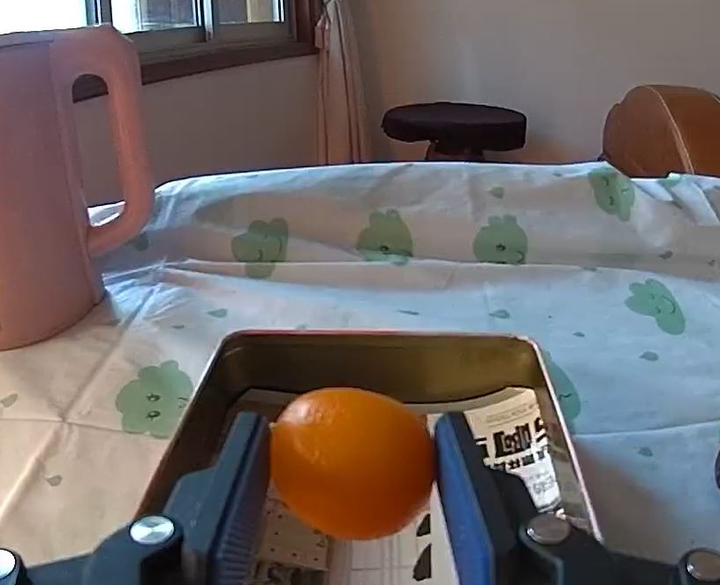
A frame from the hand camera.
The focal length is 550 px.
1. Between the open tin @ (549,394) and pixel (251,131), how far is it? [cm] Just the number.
185.4
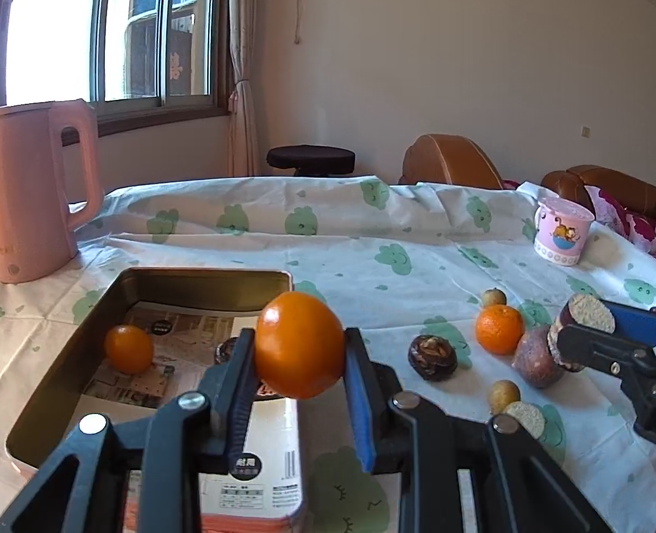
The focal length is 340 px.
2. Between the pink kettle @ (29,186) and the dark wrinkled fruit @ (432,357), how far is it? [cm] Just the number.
44.6
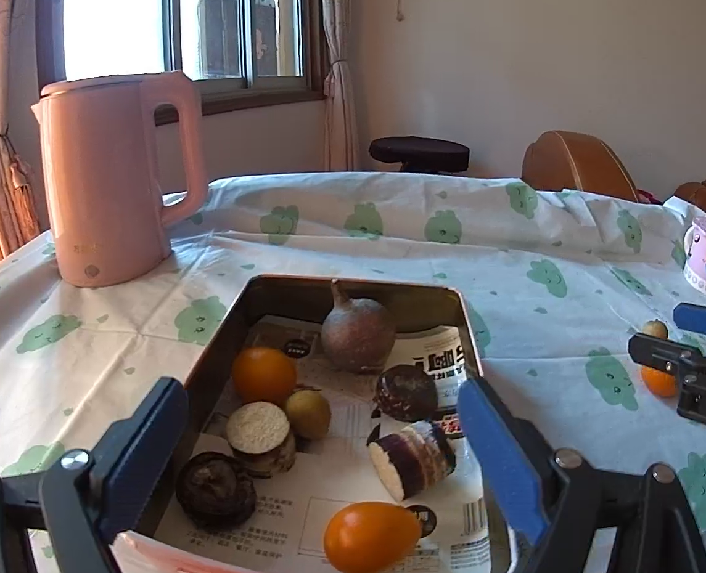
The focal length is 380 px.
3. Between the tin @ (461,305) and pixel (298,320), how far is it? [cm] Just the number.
12.2
